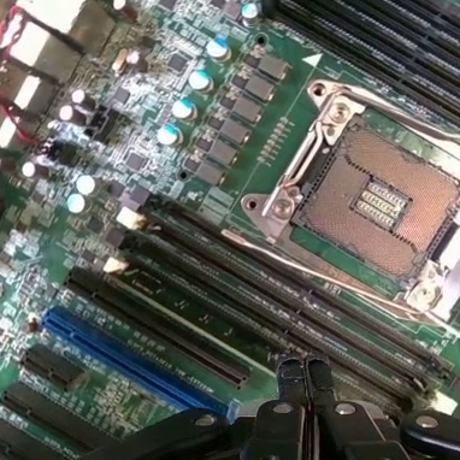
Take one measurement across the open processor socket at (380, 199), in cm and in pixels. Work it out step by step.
Actual span ≈ 6.3 cm
Opposite edges: (354, 257), (418, 119)
Span in the image = √((418 - 354)² + (257 - 119)²) = 152 px
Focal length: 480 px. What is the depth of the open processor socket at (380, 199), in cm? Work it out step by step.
Depth = focal length × actual span / span in the image = 480 × 6.3 / 152 = 19.9 cm
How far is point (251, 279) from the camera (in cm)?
20.3
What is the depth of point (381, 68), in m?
0.19
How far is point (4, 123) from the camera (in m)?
0.19
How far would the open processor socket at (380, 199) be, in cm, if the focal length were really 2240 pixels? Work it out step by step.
Depth = focal length × actual span / span in the image = 2240 × 6.3 / 152 = 92.8 cm
